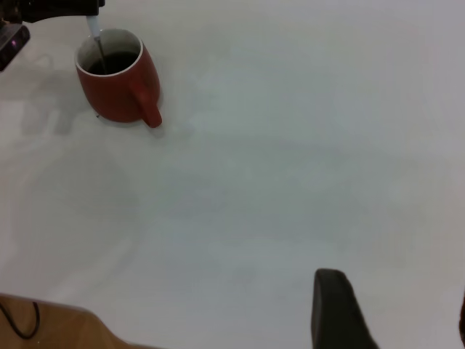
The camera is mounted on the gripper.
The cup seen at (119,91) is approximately 0.09 m in width.
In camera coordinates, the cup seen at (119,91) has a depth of 0.54 m.
